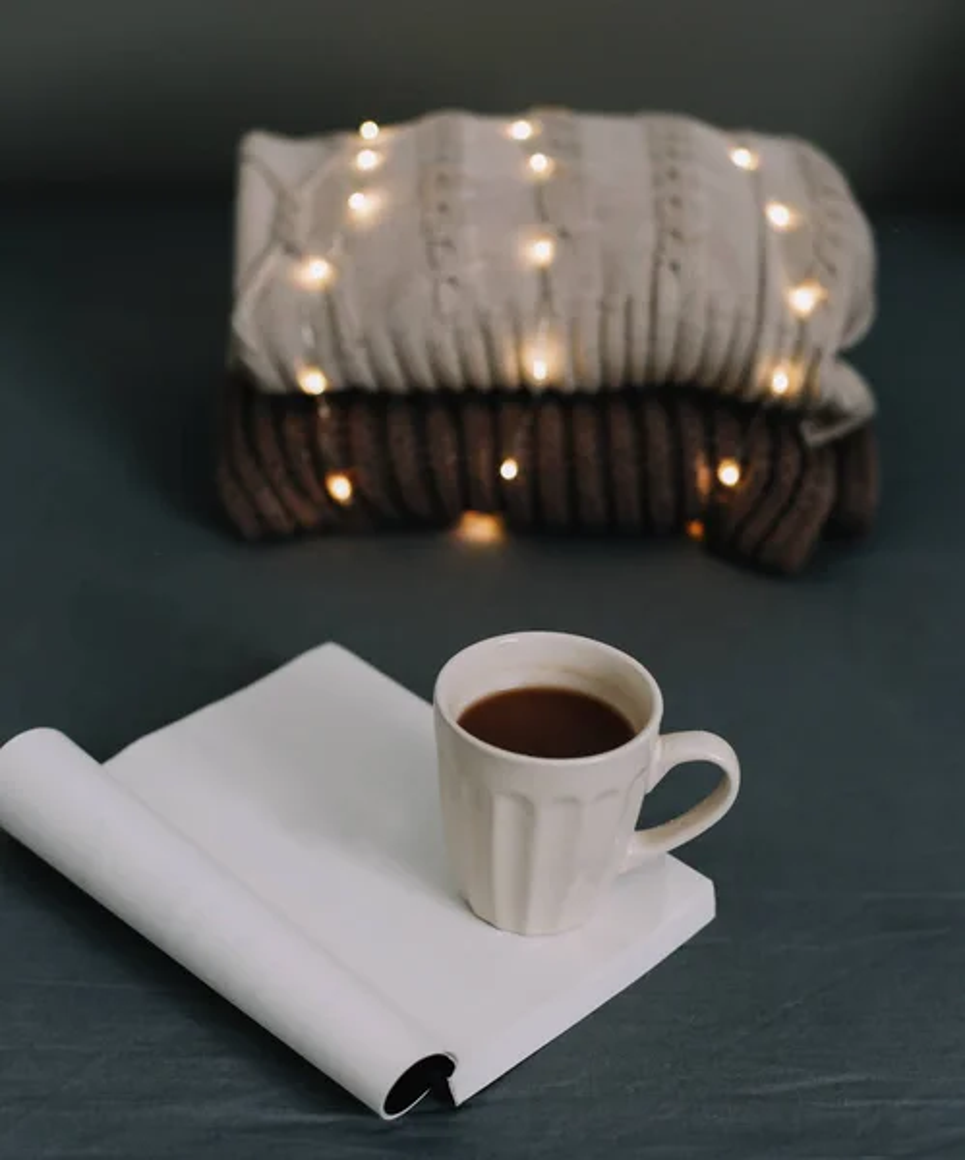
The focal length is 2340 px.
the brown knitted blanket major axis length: 13.1 in
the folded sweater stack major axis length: 12.4 in
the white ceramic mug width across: 4.5 in
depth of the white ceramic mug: 34.1 in
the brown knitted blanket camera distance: 46.9 in
